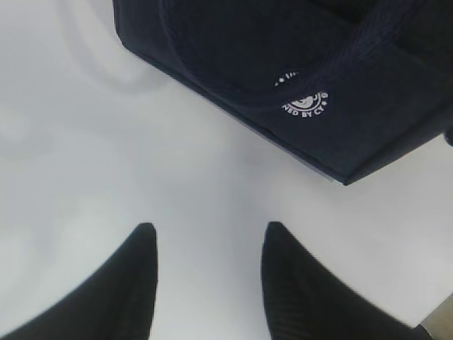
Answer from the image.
<question>Where does the bag near <333, 63> sit laterally compared with the fingertips in meters?</question>
<answer>right: 0.059</answer>
<question>Based on this wrist cam shot, is the white logo left of where the TCP is now? Write 1 for yes and 0 for no.</question>
<answer>0</answer>
<question>Where along the depth axis is the bag near <333, 63>, counting from the camera in meters? Just the number.</question>
<answer>0.184</answer>
<question>What forward distance along the gripper's pointing direction separates the fingertips from the white logo in meters? Just the number.</question>
<answer>0.133</answer>
